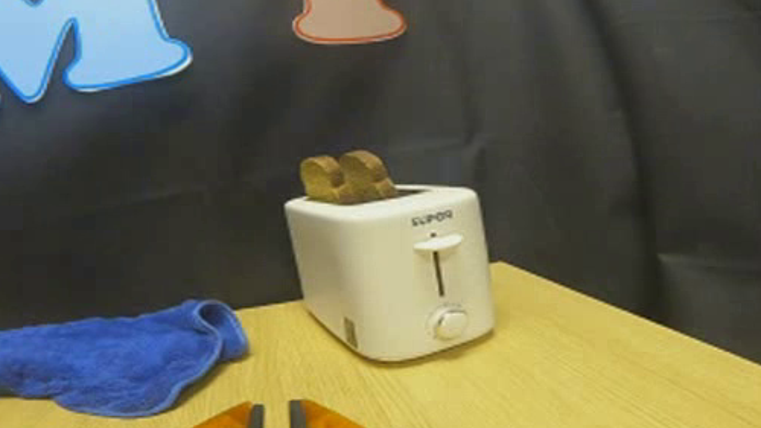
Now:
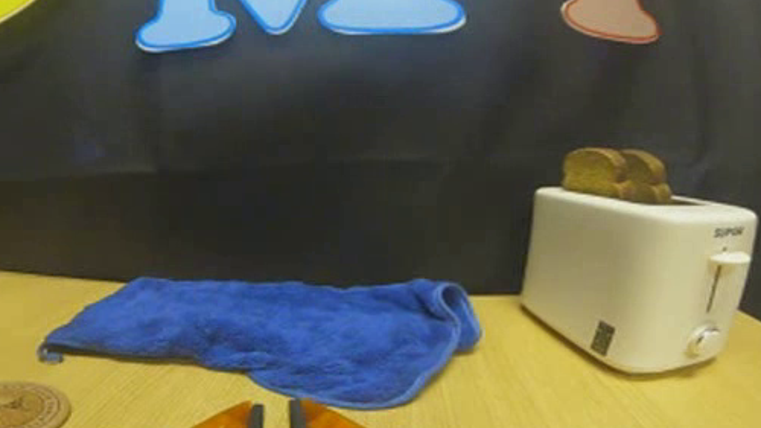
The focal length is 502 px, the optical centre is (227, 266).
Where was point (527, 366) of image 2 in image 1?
[290, 365]
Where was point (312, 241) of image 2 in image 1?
[104, 279]
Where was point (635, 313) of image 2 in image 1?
[363, 306]
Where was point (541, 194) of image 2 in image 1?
[287, 206]
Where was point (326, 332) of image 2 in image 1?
[109, 357]
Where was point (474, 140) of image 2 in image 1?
[226, 164]
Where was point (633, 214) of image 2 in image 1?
[334, 217]
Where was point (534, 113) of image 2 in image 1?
[281, 127]
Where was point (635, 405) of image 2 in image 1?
[386, 393]
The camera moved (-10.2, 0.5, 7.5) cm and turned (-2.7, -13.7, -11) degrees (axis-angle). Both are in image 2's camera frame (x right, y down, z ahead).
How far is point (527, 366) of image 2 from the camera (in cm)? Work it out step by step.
Match in image 1: (290, 365)
Lens distortion: too large to triangulate
Depth ≈ 34.5 cm
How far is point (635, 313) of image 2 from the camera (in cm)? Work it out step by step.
Match in image 1: (363, 306)
Lens distortion: too large to triangulate
Depth ≈ 26.2 cm
